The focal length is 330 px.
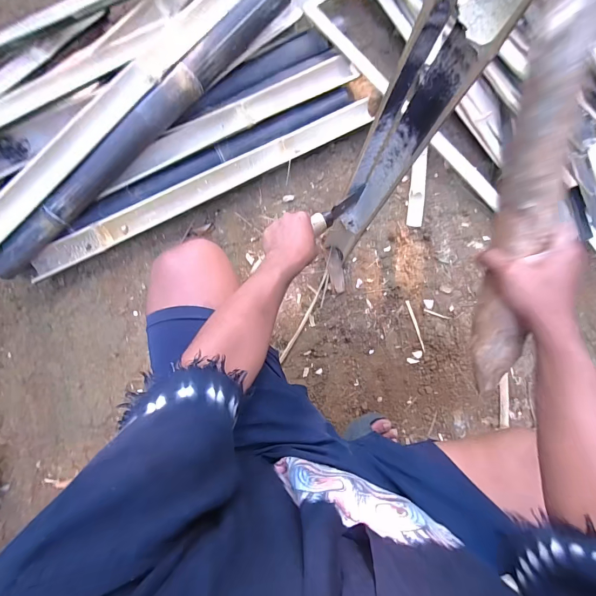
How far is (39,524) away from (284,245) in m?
0.396

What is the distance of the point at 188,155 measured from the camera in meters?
0.779

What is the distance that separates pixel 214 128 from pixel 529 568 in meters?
0.925

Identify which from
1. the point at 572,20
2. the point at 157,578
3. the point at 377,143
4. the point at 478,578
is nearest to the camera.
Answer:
the point at 157,578

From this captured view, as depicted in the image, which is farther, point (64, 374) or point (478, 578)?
point (64, 374)

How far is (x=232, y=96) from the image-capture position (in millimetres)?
808

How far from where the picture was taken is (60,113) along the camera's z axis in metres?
0.723

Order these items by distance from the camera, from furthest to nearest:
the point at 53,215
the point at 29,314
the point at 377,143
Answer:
the point at 29,314 > the point at 53,215 > the point at 377,143

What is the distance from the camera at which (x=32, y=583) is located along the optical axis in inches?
5.73

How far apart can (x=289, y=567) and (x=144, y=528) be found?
3.59 inches

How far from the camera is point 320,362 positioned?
796 millimetres

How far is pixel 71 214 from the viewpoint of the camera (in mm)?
719

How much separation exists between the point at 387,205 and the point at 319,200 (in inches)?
7.11

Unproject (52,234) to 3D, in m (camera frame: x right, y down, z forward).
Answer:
(-0.531, -0.137, 0.716)

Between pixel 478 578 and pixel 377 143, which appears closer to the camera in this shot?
pixel 478 578

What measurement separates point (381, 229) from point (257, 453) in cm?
62.0

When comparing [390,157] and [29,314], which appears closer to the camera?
[390,157]

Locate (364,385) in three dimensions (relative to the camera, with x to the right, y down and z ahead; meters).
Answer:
(0.160, 0.210, 0.800)

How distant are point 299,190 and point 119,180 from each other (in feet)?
1.362

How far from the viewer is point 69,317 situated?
78.2cm

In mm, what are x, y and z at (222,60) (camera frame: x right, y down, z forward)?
(-167, -528, 736)

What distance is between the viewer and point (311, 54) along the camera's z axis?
0.835 metres

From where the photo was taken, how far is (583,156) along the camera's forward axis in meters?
0.765
